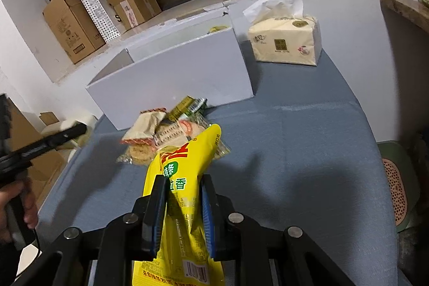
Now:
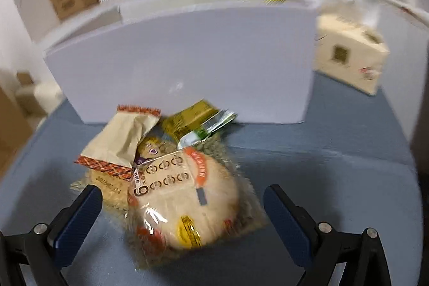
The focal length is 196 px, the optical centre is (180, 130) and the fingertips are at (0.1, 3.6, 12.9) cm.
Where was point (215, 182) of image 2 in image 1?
[196, 131]
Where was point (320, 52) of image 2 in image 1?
[268, 47]
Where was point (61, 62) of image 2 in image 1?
[99, 91]
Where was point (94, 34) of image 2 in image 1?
[119, 71]
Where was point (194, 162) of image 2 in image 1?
[185, 126]
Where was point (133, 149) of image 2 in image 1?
[152, 129]
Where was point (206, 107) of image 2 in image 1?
[189, 98]
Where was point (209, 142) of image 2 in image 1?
[194, 117]
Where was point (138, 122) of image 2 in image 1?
[153, 116]
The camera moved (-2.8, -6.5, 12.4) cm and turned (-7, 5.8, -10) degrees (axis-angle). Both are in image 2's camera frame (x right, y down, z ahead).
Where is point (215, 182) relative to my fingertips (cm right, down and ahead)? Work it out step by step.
In image 1: (196, 131)
Lens distortion: small
With the camera's turn undone = (196, 131) rotated by (7, -5.8, 10) degrees = (178, 108)
Parallax in y = 108 - 182 = -74 px
Pixels from centre = 108 - 130 = -22 px
Depth = (focal length * move down - pixels from centre * move ahead) / parallax = (196 * (-6.5) - (-22) * 12.4) / (-74) = (-1274 - (-272.8)) / (-74) = -1001.2 / (-74) = 13.5 cm
Right of the camera = (x - centre x) * depth / focal length = (215 - 180) * 13.5 / 196 = 2.4 cm
Down from the camera = (y - centre y) * depth / focal length = (182 - 130) * 13.5 / 196 = 3.6 cm
From the fingertips = (right, down, depth) - fingertips = (2.4, 3.6, 13.5) - (0.1, 3.6, 12.9) = (2.3, 0.0, 0.6) cm
Would closing now pinch that exact spot? maybe
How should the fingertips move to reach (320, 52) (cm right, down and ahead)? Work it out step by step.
In image 1: (268, 47)
Lens distortion: too large to triangulate
Estimated depth ~ 20.3 cm
Right of the camera ~ 19.4 cm
Down from the camera ~ -10.8 cm
From the fingertips = (right, down, depth) - fingertips = (19.4, -10.8, 20.3) - (0.1, 3.6, 12.9) = (19.3, -14.4, 7.4) cm
Would closing now pinch that exact spot? no
